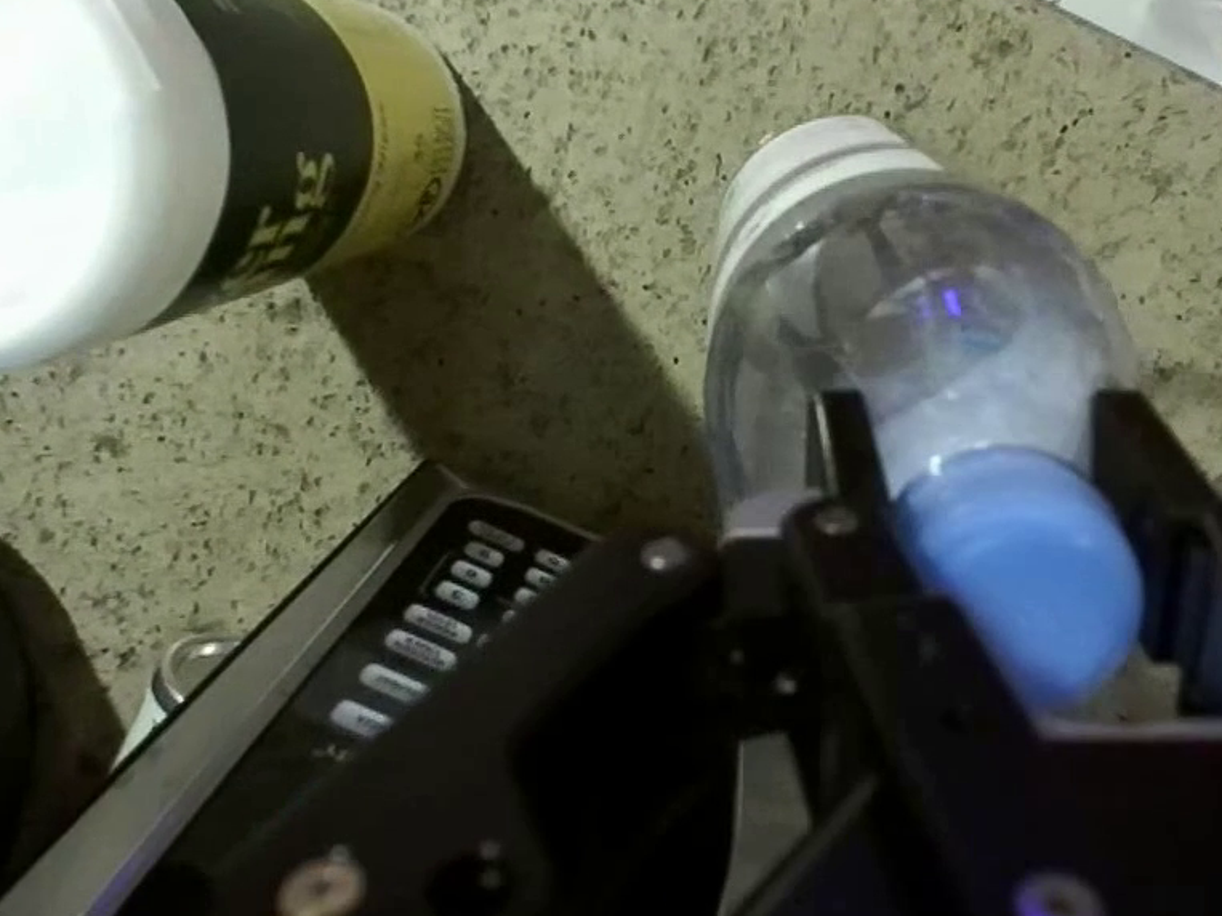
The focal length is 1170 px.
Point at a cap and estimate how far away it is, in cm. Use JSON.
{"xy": [1006, 526], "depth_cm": 14.0}
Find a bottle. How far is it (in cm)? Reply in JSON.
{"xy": [82, 130], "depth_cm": 19.6}
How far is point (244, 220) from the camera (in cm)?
23.7
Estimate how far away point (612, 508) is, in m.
0.43
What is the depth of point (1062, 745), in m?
0.09
